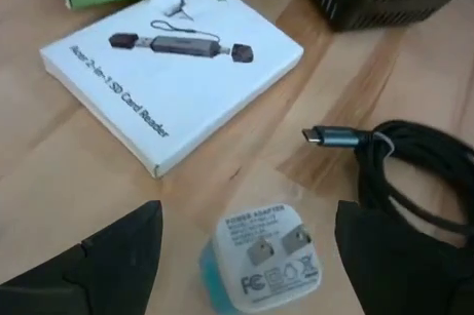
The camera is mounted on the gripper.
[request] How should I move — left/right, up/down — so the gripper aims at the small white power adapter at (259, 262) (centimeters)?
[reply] 0.1cm to the right, 1.4cm down
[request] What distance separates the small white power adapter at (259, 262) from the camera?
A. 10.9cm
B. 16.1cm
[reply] A. 10.9cm
